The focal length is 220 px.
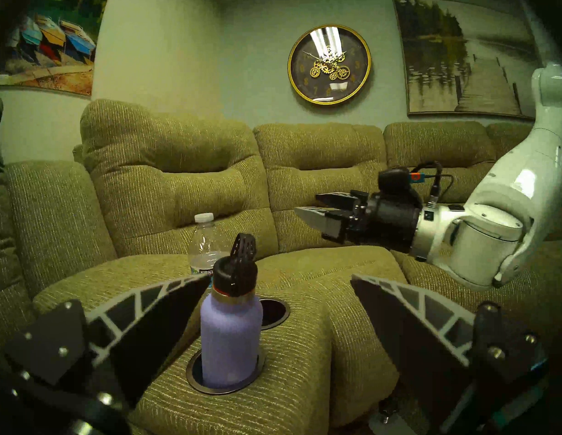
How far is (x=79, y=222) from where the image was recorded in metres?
0.539

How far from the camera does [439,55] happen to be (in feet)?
4.003

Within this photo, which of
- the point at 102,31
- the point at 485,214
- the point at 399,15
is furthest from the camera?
the point at 399,15

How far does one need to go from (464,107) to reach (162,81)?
1944 millimetres

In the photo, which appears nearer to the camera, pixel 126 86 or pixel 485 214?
pixel 485 214

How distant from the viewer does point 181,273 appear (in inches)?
15.91

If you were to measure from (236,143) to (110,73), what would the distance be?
74.1cm

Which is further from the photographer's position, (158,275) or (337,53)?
(337,53)

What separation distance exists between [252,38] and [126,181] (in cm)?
171.7

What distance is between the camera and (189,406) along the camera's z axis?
215 mm

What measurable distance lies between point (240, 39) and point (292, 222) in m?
1.688

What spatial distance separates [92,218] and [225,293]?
24.59 inches

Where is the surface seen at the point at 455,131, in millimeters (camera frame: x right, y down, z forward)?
(918, -450, 1030)

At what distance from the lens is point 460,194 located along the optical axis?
1.016 metres

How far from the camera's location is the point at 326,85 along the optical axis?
151.8 cm

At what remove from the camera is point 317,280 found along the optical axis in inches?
25.70

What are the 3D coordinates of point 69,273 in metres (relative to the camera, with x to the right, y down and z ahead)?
(-0.539, 0.142, 0.471)

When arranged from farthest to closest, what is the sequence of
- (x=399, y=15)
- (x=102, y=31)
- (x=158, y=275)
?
(x=399, y=15), (x=102, y=31), (x=158, y=275)

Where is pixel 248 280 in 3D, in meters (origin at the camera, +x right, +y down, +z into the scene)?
(-0.032, 0.063, 0.218)

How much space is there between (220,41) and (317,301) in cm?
222.6

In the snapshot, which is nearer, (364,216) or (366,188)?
(364,216)

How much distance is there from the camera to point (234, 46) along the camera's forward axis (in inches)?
67.12

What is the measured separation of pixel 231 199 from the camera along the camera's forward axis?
88.6 cm
